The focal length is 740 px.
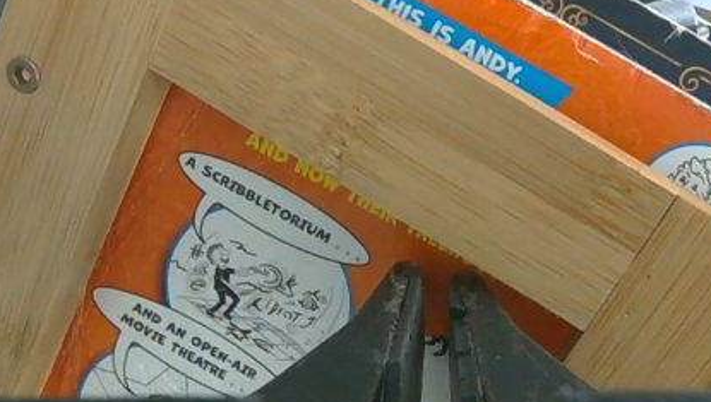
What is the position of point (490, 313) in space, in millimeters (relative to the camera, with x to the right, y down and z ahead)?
(20, 17, 108)

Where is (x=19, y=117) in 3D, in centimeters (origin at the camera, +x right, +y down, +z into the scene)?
(-6.1, -1.6, 14.3)

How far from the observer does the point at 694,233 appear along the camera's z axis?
0.117 metres

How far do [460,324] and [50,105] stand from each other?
8.6 cm

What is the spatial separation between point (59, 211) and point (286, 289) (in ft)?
0.148

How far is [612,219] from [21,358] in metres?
0.118

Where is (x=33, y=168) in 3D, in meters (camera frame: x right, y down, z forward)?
(-0.059, -0.006, 0.145)

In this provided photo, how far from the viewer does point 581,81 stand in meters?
0.138

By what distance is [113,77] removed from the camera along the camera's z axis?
0.137 metres

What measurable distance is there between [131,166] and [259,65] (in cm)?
3.4

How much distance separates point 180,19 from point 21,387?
3.25 inches

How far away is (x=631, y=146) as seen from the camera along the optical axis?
5.47 inches

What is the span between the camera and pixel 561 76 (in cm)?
13.8

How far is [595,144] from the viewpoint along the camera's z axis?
118 millimetres

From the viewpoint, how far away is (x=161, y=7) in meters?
0.132

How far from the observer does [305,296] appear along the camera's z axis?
0.471 feet

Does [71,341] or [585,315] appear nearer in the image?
[585,315]

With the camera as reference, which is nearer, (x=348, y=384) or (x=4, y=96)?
(x=348, y=384)

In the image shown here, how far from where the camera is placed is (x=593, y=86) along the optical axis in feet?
0.451

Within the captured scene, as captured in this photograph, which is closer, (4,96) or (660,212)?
(660,212)

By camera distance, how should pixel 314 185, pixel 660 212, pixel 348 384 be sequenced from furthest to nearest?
pixel 314 185, pixel 660 212, pixel 348 384

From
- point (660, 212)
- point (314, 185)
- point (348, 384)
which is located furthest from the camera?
point (314, 185)
